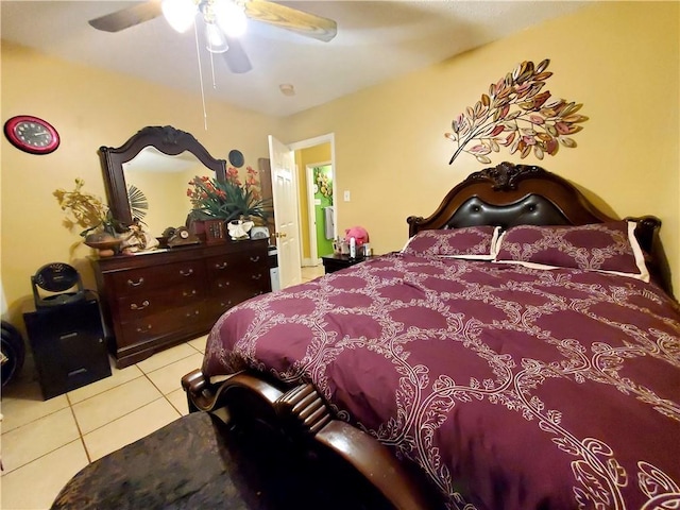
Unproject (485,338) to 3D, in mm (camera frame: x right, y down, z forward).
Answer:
(444, 256, 874)

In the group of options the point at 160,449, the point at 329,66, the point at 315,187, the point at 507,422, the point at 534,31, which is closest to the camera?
the point at 507,422

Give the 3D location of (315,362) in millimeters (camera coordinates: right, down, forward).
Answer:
(-74, 320, 846)

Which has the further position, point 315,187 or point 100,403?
point 315,187

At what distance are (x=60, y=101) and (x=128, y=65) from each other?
1.86ft

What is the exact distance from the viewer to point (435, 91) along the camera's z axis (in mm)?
2508

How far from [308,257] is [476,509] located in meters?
4.88

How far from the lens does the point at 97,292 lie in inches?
90.4

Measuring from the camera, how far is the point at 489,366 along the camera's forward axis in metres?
0.73

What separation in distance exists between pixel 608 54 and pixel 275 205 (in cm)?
281

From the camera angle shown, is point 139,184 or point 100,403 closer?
point 100,403

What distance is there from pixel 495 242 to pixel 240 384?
1.92m

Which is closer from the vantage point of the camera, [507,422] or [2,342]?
[507,422]

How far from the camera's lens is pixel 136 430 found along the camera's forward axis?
1.53m

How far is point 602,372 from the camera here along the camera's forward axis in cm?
68

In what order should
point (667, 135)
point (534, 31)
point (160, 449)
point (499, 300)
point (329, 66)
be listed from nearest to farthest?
point (160, 449), point (499, 300), point (667, 135), point (534, 31), point (329, 66)

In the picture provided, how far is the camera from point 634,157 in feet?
5.83

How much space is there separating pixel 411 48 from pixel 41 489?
11.0ft

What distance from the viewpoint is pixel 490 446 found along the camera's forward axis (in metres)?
0.54

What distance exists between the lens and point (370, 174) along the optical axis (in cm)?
303

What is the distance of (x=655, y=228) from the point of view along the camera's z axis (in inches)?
67.4

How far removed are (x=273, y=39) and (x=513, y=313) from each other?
226 centimetres

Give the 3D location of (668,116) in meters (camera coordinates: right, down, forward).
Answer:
(1.91, -0.81, 1.66)
